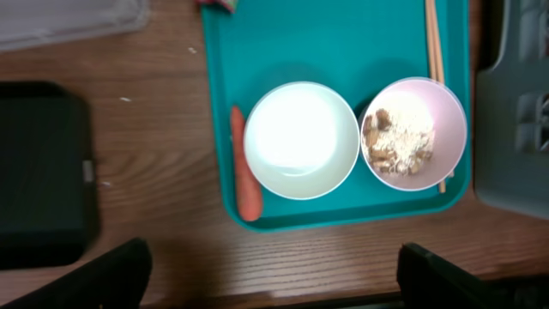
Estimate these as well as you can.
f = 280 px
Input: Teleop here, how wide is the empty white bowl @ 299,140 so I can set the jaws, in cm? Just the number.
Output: 11.9
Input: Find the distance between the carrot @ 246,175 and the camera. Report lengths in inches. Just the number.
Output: 12.1
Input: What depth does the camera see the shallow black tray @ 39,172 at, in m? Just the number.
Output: 0.310
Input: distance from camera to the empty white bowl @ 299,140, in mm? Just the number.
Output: 326
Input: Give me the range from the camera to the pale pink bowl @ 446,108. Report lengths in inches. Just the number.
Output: 12.1
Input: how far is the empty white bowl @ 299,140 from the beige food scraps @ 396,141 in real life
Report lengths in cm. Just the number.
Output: 10.9
